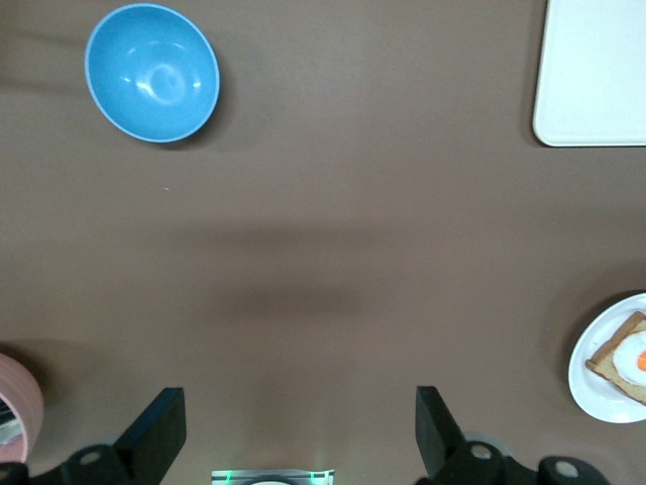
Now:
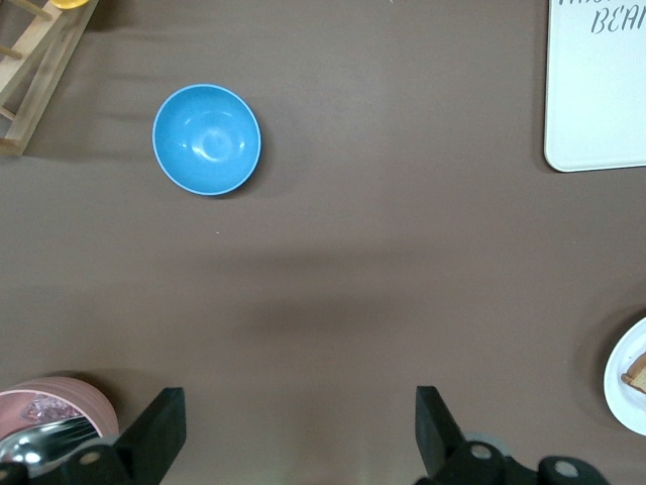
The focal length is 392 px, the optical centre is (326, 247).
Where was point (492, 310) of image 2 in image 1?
[464, 291]
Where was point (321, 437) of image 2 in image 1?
[275, 418]
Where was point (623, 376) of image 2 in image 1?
[587, 362]
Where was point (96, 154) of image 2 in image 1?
[15, 82]
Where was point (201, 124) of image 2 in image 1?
[148, 56]
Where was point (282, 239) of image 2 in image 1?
[240, 201]
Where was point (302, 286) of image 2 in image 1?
[261, 255]
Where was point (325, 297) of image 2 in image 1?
[286, 268]
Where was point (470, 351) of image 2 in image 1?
[439, 332]
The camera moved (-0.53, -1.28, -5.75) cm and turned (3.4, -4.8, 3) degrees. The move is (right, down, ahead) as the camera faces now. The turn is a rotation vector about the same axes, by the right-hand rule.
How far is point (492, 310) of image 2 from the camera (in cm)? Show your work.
Same point in image 1: (464, 291)
Lens distortion: small
Corrected for the turn = (464, 291) rotated by (-3.4, 4.8, -3) degrees = (506, 308)
Disparity in x = 506 - 492 = 14 px
Pixels from centre = 506 - 326 = 180 px
Depth = (focal length * move right - pixels from centre * move ahead) / disparity = (392 * (-0.53) - 180 * (-5.75)) / 14 = (-207.76 - (-1035)) / 14 = 827.24 / 14 = 59.1 cm
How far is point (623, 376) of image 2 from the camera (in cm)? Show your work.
Same point in image 1: (587, 362)
Lens distortion: small
Corrected for the turn = (587, 362) rotated by (-3.4, 4.8, -3) degrees = (650, 380)
Disparity in x = 650 - 623 = 27 px
Pixels from centre = 650 - 326 = 324 px
Depth = (focal length * move right - pixels from centre * move ahead) / disparity = (392 * (-0.53) - 324 * (-5.75)) / 27 = (-207.76 - (-1863)) / 27 = 1655.24 / 27 = 61.3 cm
